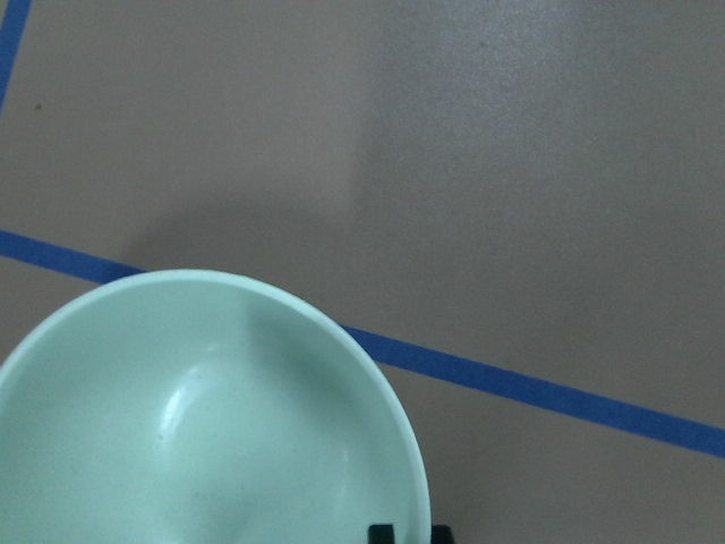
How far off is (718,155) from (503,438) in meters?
0.130

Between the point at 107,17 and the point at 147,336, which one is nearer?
the point at 147,336

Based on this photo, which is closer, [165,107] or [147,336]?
[147,336]

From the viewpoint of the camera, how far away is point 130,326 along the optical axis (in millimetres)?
166

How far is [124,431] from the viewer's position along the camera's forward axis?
0.595ft

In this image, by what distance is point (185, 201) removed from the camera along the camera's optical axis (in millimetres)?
205

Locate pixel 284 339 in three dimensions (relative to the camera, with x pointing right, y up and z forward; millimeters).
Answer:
(-26, -23, 175)

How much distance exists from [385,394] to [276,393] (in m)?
0.048

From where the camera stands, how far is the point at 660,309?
0.191 m

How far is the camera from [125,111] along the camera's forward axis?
208 millimetres

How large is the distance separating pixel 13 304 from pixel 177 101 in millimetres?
105

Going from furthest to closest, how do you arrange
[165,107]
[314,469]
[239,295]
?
1. [165,107]
2. [314,469]
3. [239,295]

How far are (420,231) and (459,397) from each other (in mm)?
64

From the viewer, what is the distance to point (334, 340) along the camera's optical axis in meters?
0.163

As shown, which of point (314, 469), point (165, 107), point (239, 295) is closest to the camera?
point (239, 295)

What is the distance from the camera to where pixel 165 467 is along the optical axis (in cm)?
18.7

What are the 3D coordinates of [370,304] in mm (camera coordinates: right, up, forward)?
(3, -13, 199)

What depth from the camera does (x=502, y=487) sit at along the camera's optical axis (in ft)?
0.638

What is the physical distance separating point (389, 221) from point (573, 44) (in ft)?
0.312

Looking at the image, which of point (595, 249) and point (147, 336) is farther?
point (595, 249)

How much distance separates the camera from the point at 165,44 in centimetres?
20.7

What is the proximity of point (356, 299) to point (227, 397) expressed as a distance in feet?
0.194

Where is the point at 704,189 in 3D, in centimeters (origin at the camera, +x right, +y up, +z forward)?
(12.5, 2.9, 19.0)
